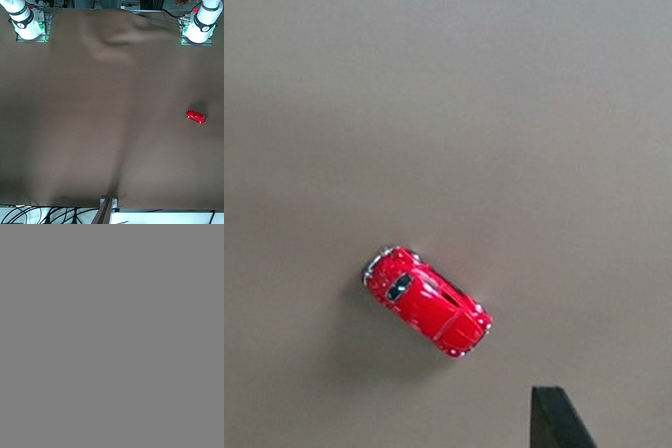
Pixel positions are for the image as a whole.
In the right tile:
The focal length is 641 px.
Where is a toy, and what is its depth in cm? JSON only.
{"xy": [427, 302], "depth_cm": 49.1}
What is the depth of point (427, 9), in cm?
47.6
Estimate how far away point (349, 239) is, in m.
0.508
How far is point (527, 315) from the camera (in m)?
0.533
